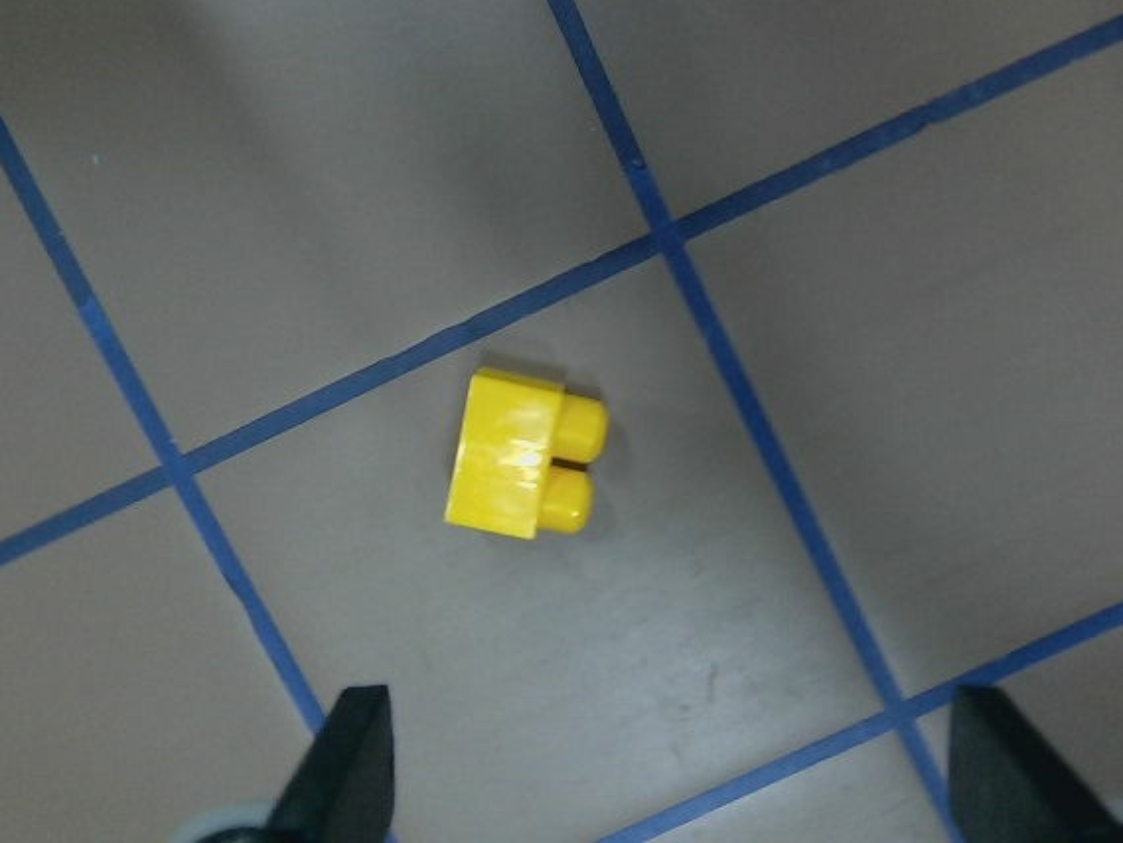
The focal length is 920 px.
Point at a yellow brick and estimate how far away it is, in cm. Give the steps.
Location: (527, 457)
Endpoints: (511, 535), (545, 377)
Size in pixels = sqrt((545 - 511)^2 + (535 - 377)^2) = 162 px
Physical size ≈ 7.2 cm
Distance from the camera = focal length * physical size / size in pixels = 920 * 7.2 / 162 = 40.9 cm
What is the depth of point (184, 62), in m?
0.39
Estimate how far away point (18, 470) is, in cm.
42.6
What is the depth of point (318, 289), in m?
0.41
